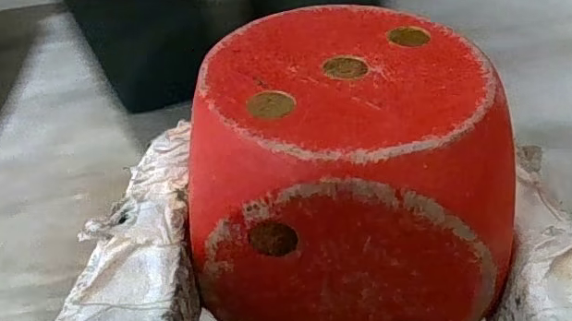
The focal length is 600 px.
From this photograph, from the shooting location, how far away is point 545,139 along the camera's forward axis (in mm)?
1146

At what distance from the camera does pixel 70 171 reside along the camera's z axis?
1.232 m

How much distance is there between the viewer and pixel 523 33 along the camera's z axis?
4.773 feet

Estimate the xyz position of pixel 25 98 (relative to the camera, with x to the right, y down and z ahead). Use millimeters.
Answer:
(-649, -154, 1471)

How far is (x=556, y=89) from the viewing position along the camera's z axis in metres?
1.273

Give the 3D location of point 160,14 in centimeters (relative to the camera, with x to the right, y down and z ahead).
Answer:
(-26.0, -29.9, 122.5)

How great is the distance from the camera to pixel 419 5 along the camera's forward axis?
1.622m

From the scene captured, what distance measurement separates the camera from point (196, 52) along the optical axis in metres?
1.312

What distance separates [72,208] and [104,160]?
0.480 feet

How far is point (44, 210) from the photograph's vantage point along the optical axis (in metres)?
1.144

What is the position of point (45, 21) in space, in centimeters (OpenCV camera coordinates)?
(-72.2, -41.5, 178.1)

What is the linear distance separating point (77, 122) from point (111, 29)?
26.2 cm

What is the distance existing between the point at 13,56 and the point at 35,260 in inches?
31.66

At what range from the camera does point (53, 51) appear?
1.644m

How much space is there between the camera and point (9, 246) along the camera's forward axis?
1.078 metres
